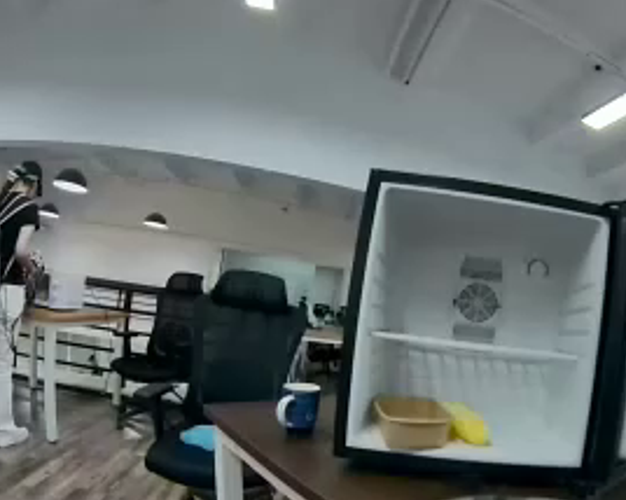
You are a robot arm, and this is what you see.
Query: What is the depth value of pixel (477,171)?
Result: It's 355 centimetres away.
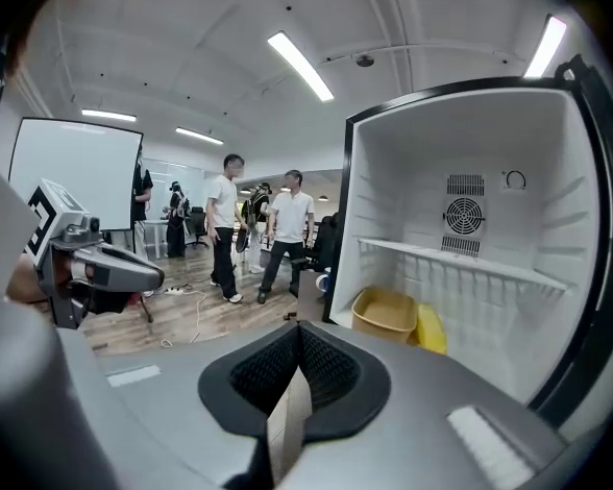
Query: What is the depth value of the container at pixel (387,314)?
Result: It's 34 centimetres away.
